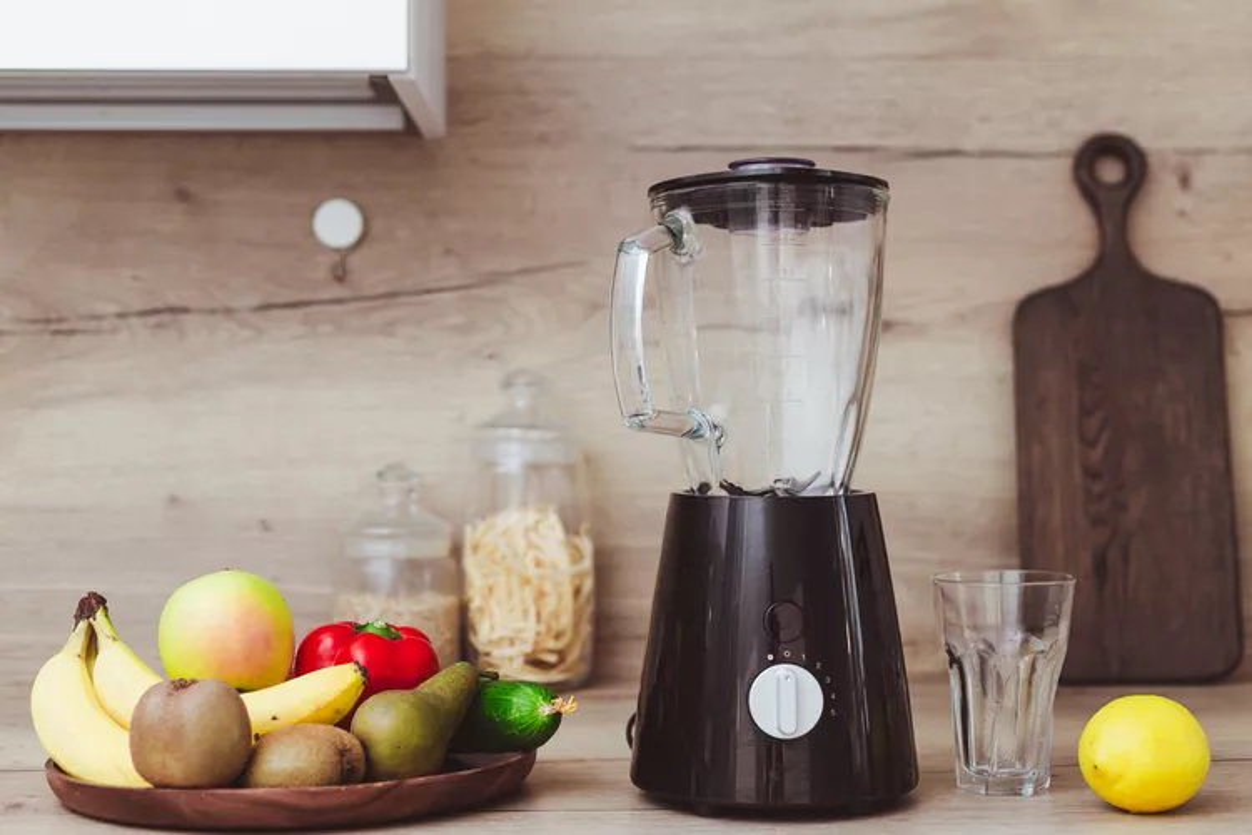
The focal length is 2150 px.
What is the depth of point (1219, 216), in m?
1.73
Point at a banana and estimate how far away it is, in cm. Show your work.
Location: (262, 705)
Edge pixels: (92, 668), (356, 702)
Size in pixels = sqrt((356 - 92)^2 + (702 - 668)^2) = 266 px
Actual size: about 15.7 cm
Depth = focal length * actual size / size in pixels = 2150 * 15.7 / 266 = 126.9 cm
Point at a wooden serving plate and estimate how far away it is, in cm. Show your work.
Location: (297, 802)
Edge pixels: (64, 805), (518, 789)
Size in pixels = sqrt((518 - 64)^2 + (805 - 789)^2) = 454 px
Actual size: about 25.6 cm
Depth = focal length * actual size / size in pixels = 2150 * 25.6 / 454 = 121.2 cm
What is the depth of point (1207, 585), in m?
1.69
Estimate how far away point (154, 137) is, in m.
1.71
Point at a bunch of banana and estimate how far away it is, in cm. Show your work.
Location: (117, 683)
Edge pixels: (30, 700), (358, 697)
Size in pixels = sqrt((358 - 30)^2 + (700 - 697)^2) = 328 px
Actual size: about 19.4 cm
Depth = focal length * actual size / size in pixels = 2150 * 19.4 / 328 = 127.2 cm
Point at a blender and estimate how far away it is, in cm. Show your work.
Location: (767, 493)
Edge pixels: (752, 162), (782, 809)
Size in pixels = sqrt((782 - 752)^2 + (809 - 162)^2) = 648 px
Actual size: about 38.1 cm
Depth = focal length * actual size / size in pixels = 2150 * 38.1 / 648 = 126.4 cm
